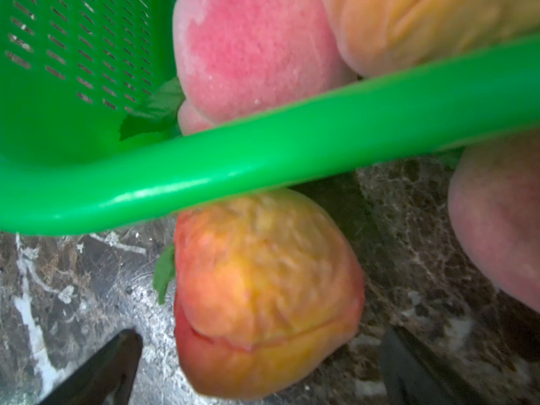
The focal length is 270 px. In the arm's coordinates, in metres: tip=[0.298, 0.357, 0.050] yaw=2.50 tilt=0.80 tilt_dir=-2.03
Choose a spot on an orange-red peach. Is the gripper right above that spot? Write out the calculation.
Orange-red peach: at (266, 295)
Where the gripper would land: (263, 341)
Offset right in the image ≈ 0.006 m
Offset up in the image ≈ 0.016 m
Image right, in the arm's axes = (cos(yaw), sin(yaw)) = (cos(2.50), sin(2.50)) = (-0.801, 0.598)
Image up, in the arm's axes = (-sin(yaw), cos(yaw)) = (-0.598, -0.801)
Move = offset right × image right + offset up × image up = 0.006 × (-0.801, 0.598) + 0.016 × (-0.598, -0.801) = (-0.014, -0.009) m
Goal = tip + move = (0.298, 0.357) + (-0.014, -0.009) = (0.284, 0.348) m
Distance to move = √((-0.014)² + (-0.009)²) = 0.017 m
Lined up (within 0.02 m)? 0.017 < 0.02, so yes
